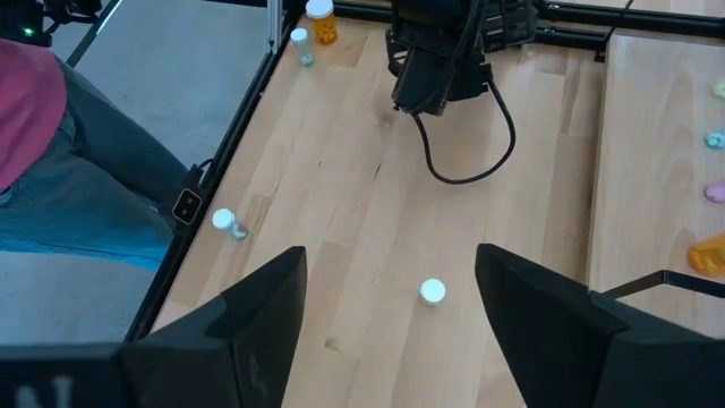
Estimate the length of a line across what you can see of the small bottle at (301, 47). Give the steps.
Physical span ≈ 6.2 cm
Edges: (297, 28), (305, 66)
Span in pixels = sqrt((305 - 297)^2 + (66 - 28)^2) = 39 px
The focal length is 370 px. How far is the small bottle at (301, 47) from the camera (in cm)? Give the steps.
Depth = focal length * physical span / span in pixels = 370 * 6.2 / 39 = 58.8 cm
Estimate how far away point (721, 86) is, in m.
0.47
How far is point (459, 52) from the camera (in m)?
0.34
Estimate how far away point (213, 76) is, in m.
1.73
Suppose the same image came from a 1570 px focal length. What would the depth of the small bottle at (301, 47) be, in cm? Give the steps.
Depth = focal length * physical span / span in pixels = 1570 * 6.2 / 39 = 249.6 cm
